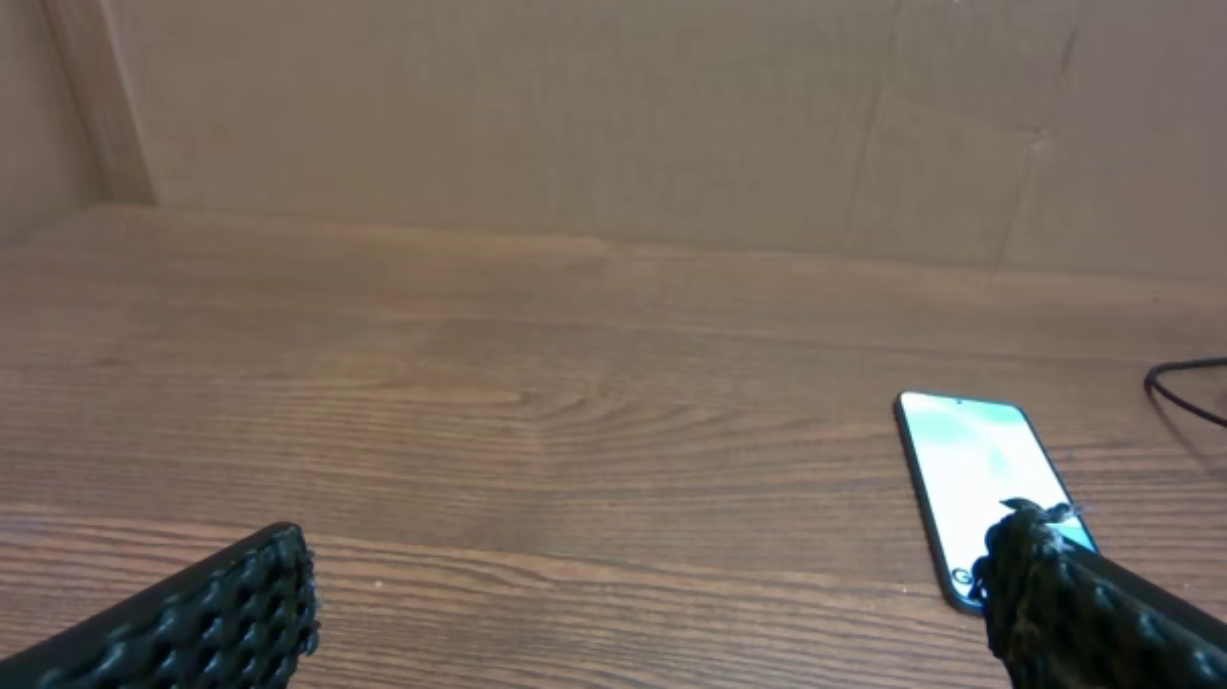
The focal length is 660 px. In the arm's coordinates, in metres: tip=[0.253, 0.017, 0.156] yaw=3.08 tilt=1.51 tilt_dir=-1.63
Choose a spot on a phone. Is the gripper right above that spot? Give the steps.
Phone: at (981, 465)
Spot straight below the gripper: below the picture
Error right in the picture: about 0.203 m
Error up in the picture: about 0.207 m
Picture right, in the arm's axes = (cos(yaw), sin(yaw)) = (cos(3.08), sin(3.08)) = (-0.998, 0.062)
Picture up, in the arm's axes = (-sin(yaw), cos(yaw)) = (-0.062, -0.998)
Move = error right * picture right + error up * picture up = 0.203 * (-0.998, 0.062) + 0.207 * (-0.062, -0.998) = (-0.215, -0.194) m
New position = tip + move = (0.253, 0.017) + (-0.215, -0.194) = (0.038, -0.177) m
Distance to move = sqrt((-0.215)^2 + (-0.194)^2) = 0.290 m
Lined up (within 0.02 m)? 0.290 >= 0.02, so no
